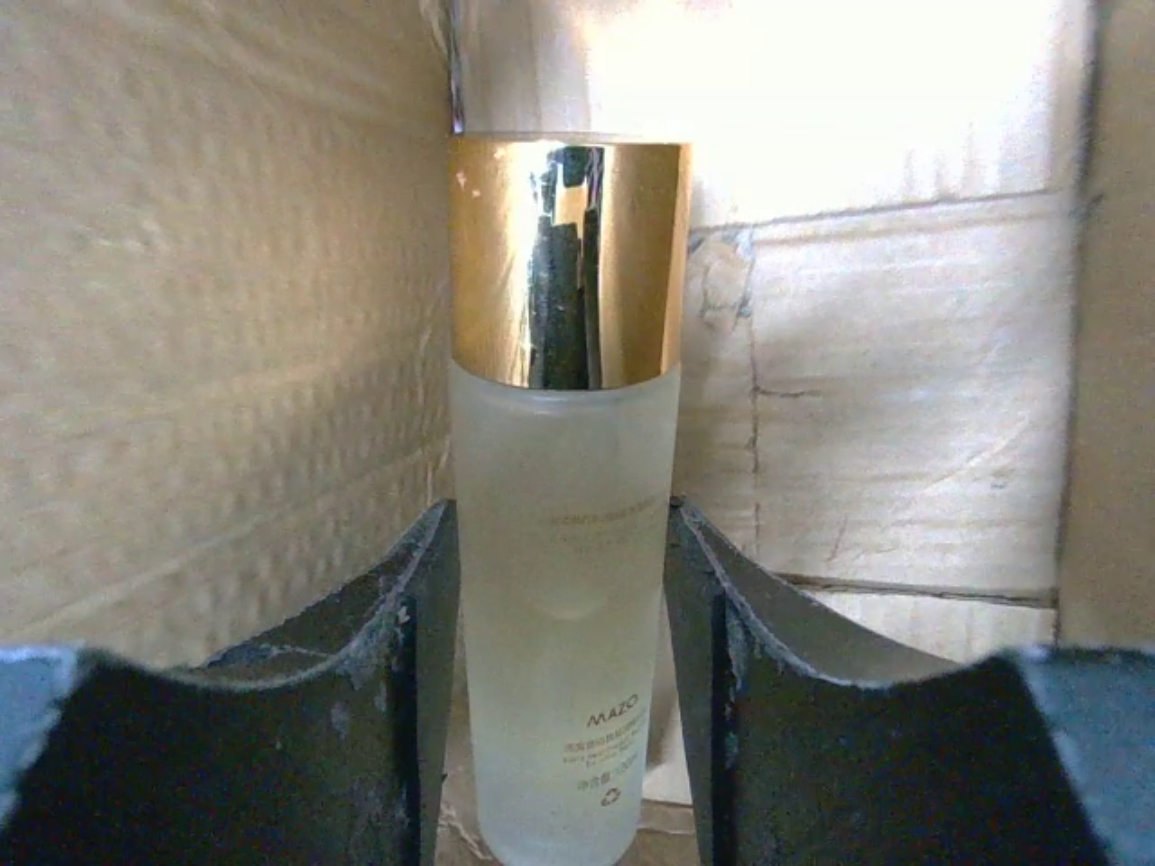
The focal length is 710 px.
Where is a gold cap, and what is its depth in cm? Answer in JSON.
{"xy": [567, 226], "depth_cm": 10.6}
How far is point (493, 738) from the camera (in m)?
0.152
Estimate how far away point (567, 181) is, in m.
0.103
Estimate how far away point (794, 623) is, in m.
0.085
